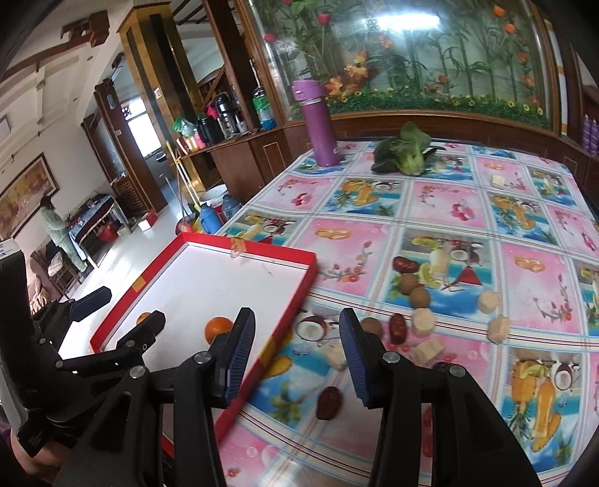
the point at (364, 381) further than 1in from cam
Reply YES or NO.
YES.
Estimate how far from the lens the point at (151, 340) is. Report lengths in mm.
139mm.
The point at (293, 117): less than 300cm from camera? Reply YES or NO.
YES.
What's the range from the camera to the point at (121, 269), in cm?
216.7cm.
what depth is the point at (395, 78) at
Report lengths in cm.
92.1cm.
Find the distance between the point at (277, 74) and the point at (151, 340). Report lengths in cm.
161.0cm.
